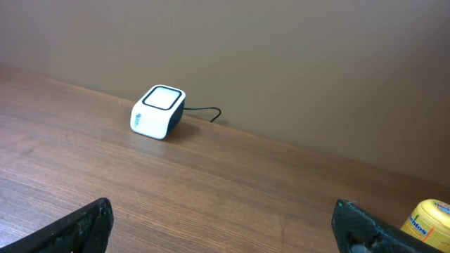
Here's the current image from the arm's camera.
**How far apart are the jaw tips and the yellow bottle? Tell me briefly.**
I estimate 14.3 inches.

